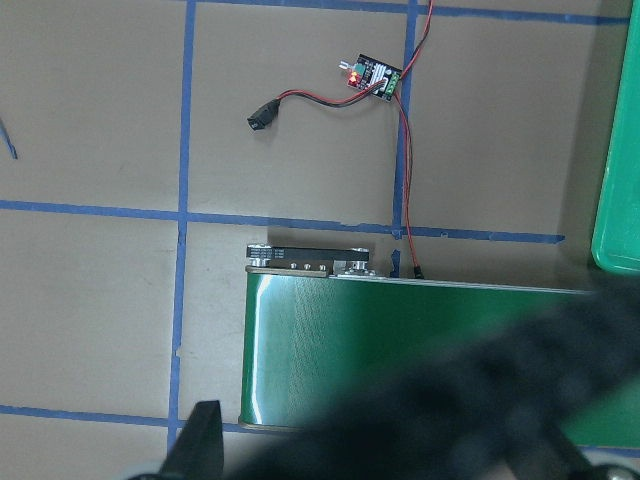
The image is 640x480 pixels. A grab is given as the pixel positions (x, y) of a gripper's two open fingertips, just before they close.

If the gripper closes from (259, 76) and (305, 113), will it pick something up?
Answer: No

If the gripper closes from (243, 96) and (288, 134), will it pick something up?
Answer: Yes

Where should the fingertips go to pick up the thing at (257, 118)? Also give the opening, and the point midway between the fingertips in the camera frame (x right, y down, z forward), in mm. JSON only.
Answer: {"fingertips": [[252, 103], [279, 127]], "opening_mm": 39, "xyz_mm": [-62, -138, 505]}

